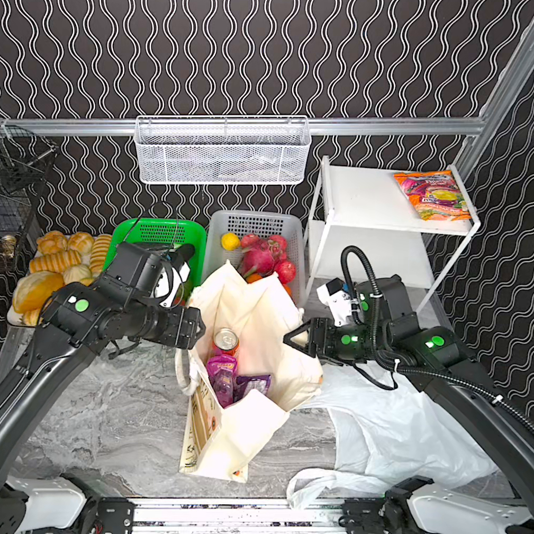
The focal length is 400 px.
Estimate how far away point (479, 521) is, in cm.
52.3
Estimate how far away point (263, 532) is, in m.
0.752
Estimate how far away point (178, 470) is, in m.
0.818
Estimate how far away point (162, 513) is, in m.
0.777
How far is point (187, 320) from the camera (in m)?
0.625
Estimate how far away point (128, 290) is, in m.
0.505
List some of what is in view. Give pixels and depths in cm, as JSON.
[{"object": "orange candy bag", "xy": [434, 196], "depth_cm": 81.1}, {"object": "yellow lemon", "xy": [229, 241], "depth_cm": 117.6}]
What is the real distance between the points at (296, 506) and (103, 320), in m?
0.572
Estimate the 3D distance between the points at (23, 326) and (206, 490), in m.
0.615
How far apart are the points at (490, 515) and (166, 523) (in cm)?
54.4
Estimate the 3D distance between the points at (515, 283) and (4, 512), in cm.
101.7
